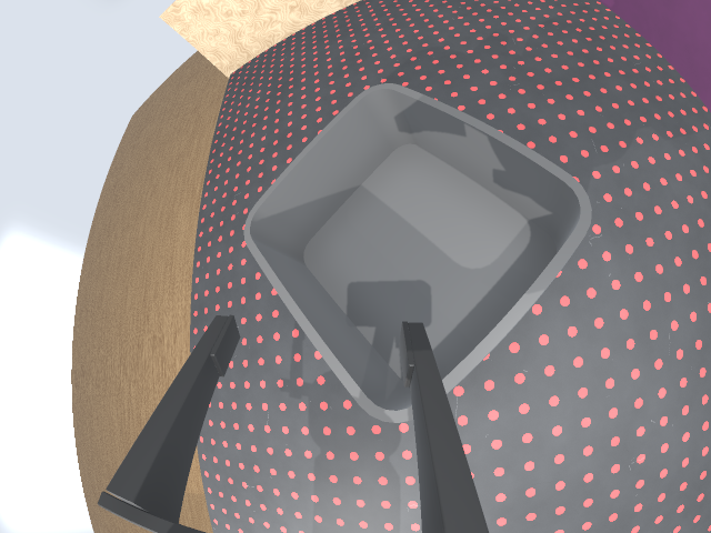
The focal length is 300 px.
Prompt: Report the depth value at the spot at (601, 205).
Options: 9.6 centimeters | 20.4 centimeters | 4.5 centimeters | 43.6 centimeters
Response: 20.4 centimeters

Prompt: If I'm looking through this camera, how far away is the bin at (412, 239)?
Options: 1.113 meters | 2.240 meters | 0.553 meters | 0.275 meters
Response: 0.275 meters

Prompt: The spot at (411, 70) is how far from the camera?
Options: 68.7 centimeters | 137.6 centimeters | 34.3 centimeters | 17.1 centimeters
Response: 34.3 centimeters

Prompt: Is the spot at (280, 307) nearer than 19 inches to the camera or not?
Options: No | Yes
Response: Yes

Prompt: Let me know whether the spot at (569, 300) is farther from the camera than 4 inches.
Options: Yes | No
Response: Yes

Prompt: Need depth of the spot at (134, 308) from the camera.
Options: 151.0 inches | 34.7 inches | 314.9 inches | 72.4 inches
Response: 72.4 inches

